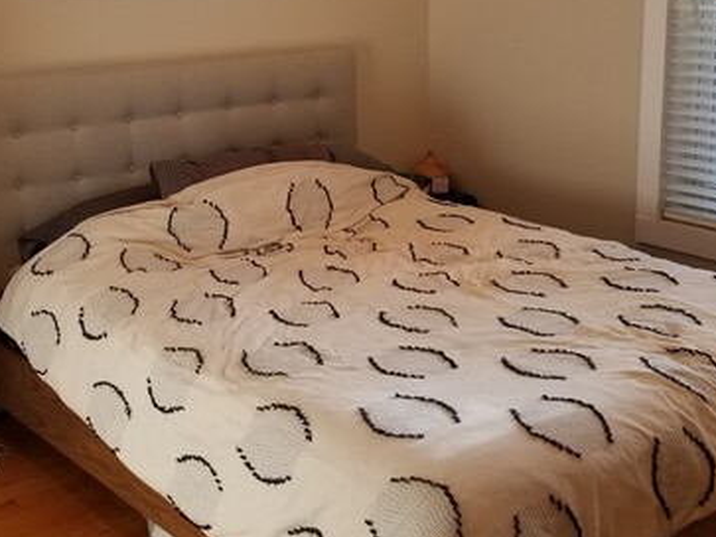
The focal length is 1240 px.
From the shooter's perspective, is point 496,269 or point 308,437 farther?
point 496,269

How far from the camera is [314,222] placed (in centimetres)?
369

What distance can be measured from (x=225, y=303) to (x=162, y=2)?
1274mm

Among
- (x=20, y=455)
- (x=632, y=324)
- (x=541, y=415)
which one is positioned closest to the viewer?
(x=541, y=415)

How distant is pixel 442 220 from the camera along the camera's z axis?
375 cm

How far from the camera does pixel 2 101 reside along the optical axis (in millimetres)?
3450

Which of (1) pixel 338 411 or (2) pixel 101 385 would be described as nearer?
(1) pixel 338 411

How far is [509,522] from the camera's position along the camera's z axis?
214cm

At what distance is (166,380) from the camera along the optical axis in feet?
8.94

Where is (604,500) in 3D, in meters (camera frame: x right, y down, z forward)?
(0.45, 0.42, 2.29)

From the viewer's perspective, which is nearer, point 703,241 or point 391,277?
point 391,277

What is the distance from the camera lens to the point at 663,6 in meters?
3.83

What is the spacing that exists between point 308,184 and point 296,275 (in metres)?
0.53

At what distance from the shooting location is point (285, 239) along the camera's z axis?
358cm

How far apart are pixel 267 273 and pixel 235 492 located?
0.90 meters

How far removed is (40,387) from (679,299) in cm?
165

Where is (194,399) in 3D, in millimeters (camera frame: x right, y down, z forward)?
(-346, 274, 2643)

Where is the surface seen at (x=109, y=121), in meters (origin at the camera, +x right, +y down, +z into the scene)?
(-0.75, -0.44, 3.69)

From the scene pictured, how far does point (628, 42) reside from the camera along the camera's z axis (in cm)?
398

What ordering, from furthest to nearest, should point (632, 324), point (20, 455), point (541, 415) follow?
point (20, 455) → point (632, 324) → point (541, 415)

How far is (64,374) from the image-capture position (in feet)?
9.98

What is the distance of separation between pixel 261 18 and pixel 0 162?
42.1 inches

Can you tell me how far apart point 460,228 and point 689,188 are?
81 centimetres
